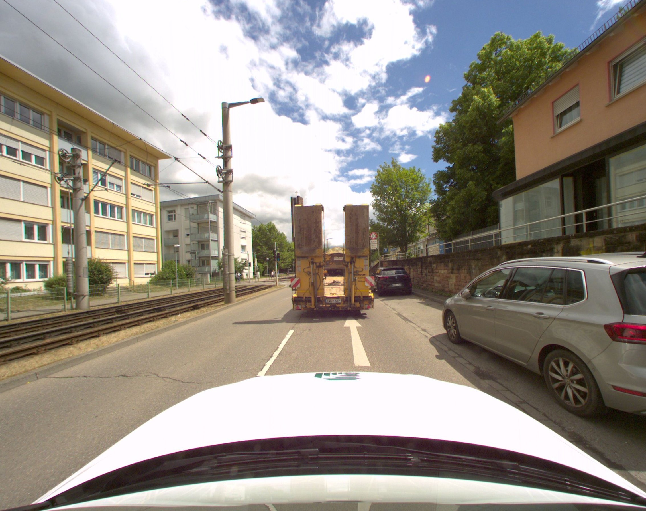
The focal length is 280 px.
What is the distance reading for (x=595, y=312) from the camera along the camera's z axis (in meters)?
2.46

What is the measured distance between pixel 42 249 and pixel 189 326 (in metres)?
20.2

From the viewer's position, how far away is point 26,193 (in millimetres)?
19637

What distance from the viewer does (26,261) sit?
19266 mm

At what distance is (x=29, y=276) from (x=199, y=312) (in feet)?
56.6

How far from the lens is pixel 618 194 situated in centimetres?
766

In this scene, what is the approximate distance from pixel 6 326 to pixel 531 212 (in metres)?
19.5

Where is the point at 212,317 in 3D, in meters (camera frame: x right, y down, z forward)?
(-3.58, 2.00, 9.08)

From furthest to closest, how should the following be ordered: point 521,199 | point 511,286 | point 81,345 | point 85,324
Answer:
point 521,199 → point 85,324 → point 81,345 → point 511,286

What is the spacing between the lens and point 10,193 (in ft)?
61.7

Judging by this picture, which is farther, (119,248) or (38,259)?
(119,248)

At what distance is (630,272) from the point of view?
7.91 ft

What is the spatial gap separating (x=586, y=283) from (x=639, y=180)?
27.5 ft

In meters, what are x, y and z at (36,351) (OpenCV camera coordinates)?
(-6.30, 2.10, 6.26)

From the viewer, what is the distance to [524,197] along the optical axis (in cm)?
1163

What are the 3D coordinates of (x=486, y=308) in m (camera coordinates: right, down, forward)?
(2.47, 0.80, 4.05)

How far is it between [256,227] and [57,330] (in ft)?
200

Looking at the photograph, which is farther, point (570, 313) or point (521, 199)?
point (521, 199)

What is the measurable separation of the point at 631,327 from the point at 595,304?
0.29 m

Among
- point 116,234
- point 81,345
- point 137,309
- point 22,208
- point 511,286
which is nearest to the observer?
point 511,286

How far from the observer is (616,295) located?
236 cm

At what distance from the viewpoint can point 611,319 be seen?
2.32m

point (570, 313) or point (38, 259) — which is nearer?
point (570, 313)
